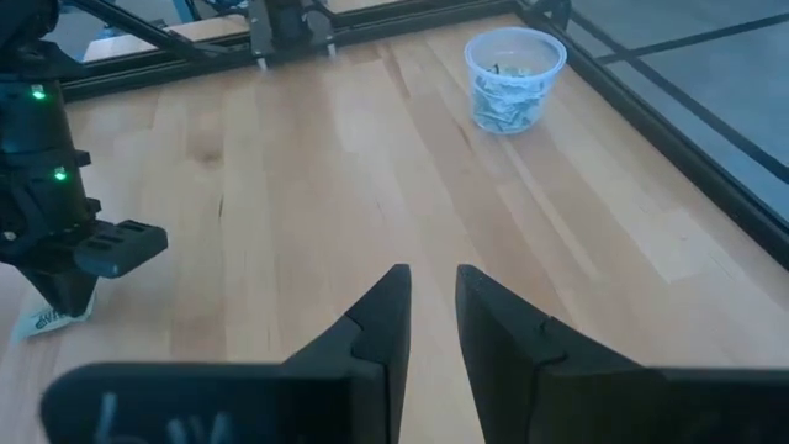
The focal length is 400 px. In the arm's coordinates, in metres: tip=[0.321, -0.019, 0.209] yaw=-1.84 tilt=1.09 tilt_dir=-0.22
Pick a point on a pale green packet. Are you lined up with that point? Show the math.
Pale green packet: at (44, 321)
Where the gripper would land, going straight down: below the image
Error right in the image ≈ -0.344 m
Error up in the image ≈ 0.107 m
Image right, in the arm's axes = (cos(yaw), sin(yaw)) = (cos(-1.84), sin(-1.84)) = (-0.266, -0.964)
Image up, in the arm's axes = (-sin(yaw), cos(yaw)) = (0.964, -0.266)
Move = error right × image right + error up × image up = -0.344 × (-0.266, -0.964) + 0.107 × (0.964, -0.266) = (0.195, 0.303) m
New position = tip + move = (0.321, -0.019) + (0.195, 0.303) = (0.516, 0.284) m
Length of the move = √(0.195² + 0.303²) = 0.360 m
Lined up (within 0.02 m)? 0.360 ≥ 0.02, so no
